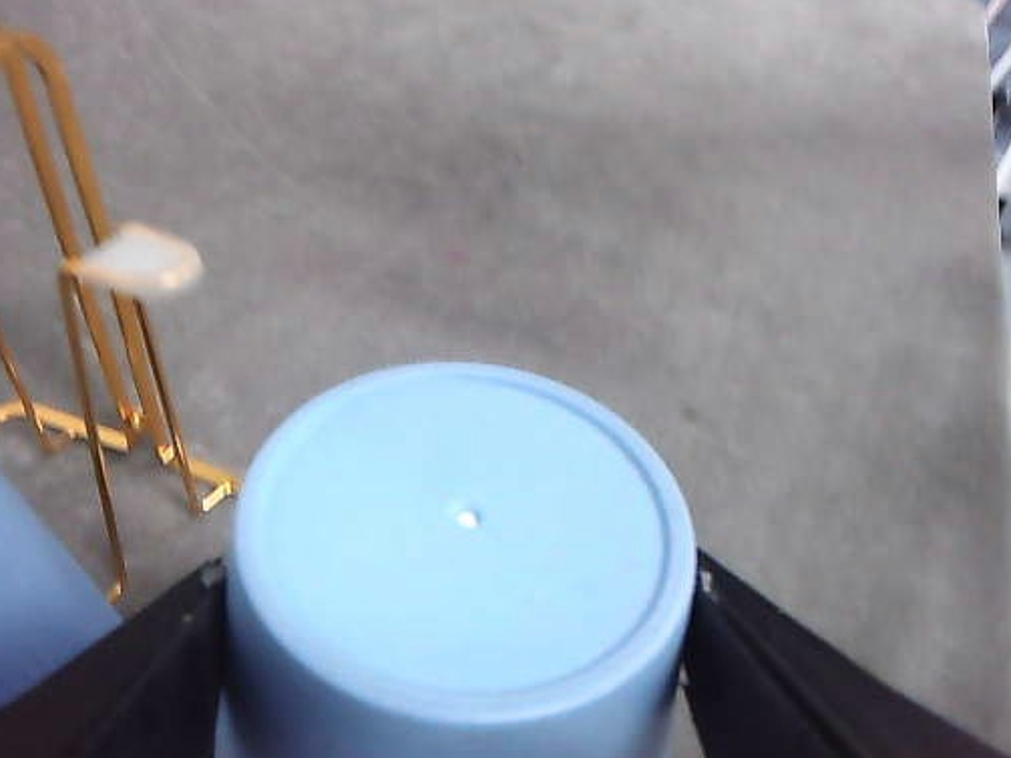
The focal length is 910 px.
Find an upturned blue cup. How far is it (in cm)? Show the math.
Position in the image: (459, 586)
Edge pixels: (228, 597), (685, 626)
Size in the image = sqrt((685 - 228)**2 + (626 - 597)**2) = 458 px
True size ~ 5.2 cm
Distance = focal length * true size / size in the image = 910 * 5.2 / 458 = 10.3 cm
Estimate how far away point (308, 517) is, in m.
0.107
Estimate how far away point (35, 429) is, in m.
0.345
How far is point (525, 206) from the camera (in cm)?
46.2
